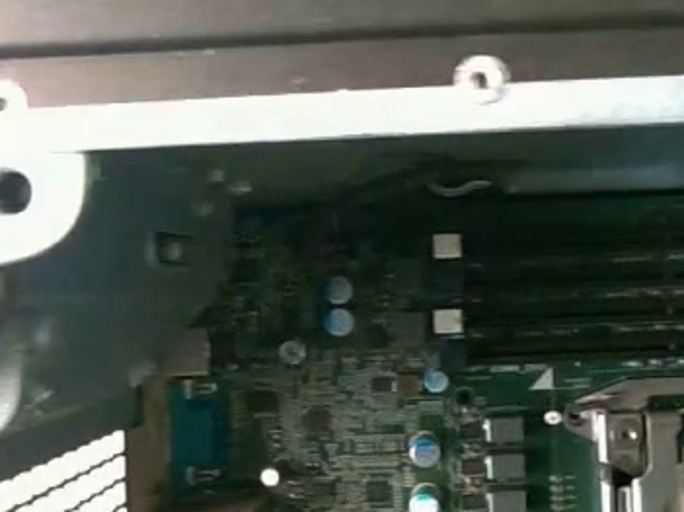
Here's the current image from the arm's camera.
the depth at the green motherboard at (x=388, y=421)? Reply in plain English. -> 22.4 cm, roughly.
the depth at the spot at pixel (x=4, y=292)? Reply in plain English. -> 9.7 cm, roughly.
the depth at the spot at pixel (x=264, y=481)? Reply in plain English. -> 21.6 cm, roughly.
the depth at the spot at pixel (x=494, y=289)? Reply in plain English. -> 22.0 cm, roughly.
